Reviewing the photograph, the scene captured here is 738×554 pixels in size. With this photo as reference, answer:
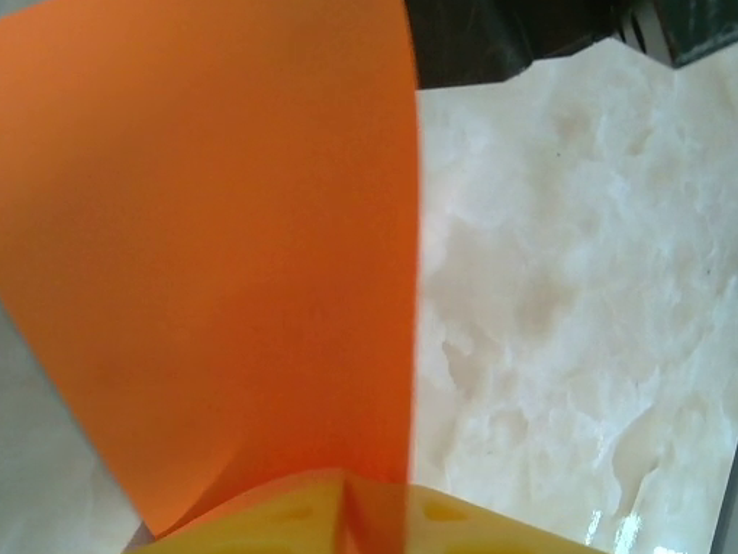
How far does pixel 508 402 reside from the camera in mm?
178

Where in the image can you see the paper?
(202, 211)

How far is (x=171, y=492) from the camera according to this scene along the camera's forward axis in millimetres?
114

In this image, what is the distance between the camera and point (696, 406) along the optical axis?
247mm

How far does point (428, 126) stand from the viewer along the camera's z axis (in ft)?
0.551

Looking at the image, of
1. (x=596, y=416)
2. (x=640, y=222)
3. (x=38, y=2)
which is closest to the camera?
(x=38, y=2)

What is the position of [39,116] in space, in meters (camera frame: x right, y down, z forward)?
(-0.060, -0.029, 0.104)

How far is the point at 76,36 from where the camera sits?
10.5 centimetres

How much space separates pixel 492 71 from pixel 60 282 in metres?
0.086

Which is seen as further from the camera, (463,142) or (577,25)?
(463,142)

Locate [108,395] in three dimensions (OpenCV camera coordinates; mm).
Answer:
(-51, 23, 110)

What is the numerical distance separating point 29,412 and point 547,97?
0.597 ft

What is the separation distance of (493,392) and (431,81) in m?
0.109

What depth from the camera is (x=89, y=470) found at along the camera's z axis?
109 millimetres

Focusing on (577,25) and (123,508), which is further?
(123,508)

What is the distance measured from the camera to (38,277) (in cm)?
10.5

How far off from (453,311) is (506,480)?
57 mm

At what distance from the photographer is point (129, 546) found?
0.366ft
